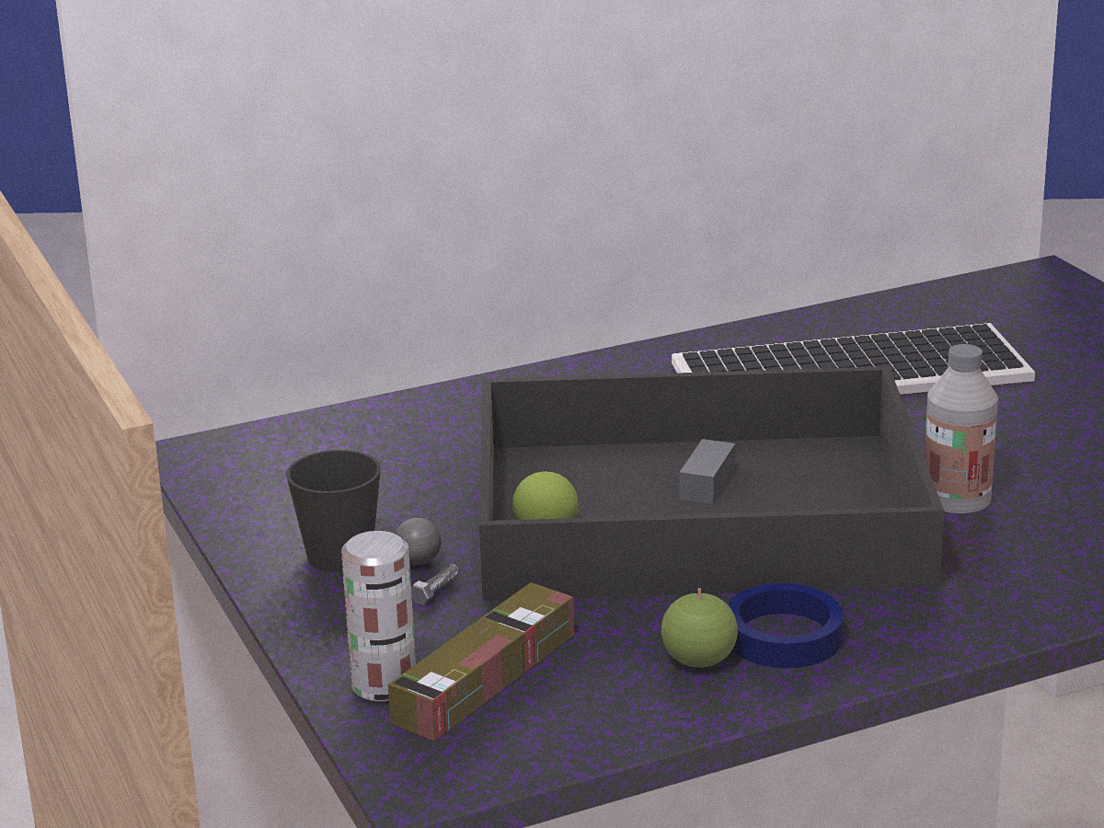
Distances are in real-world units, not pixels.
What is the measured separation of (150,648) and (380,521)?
60.6 cm

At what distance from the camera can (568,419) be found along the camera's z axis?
2166 mm

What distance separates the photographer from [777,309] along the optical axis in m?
2.530

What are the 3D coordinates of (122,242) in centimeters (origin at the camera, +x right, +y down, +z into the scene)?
(-42.5, -17.0, 217.0)

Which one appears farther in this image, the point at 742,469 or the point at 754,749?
the point at 742,469

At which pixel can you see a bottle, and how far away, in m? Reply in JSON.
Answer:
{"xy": [961, 432], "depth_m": 2.002}

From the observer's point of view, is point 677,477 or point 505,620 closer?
point 505,620

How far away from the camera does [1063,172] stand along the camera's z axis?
527.6cm

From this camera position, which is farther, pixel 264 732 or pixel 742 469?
pixel 264 732

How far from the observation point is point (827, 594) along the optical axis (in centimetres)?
186.4

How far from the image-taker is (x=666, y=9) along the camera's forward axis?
7.605ft

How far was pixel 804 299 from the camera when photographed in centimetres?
254.0

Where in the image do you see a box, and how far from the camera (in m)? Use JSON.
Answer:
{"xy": [480, 661], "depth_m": 1.756}

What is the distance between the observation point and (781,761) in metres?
2.811

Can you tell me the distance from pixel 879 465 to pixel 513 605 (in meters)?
0.467

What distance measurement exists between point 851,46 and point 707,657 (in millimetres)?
909

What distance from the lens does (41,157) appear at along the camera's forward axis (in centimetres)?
534.1

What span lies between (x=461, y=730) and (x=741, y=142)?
0.921m

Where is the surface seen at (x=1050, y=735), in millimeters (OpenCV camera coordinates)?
(741, 478, 3263)
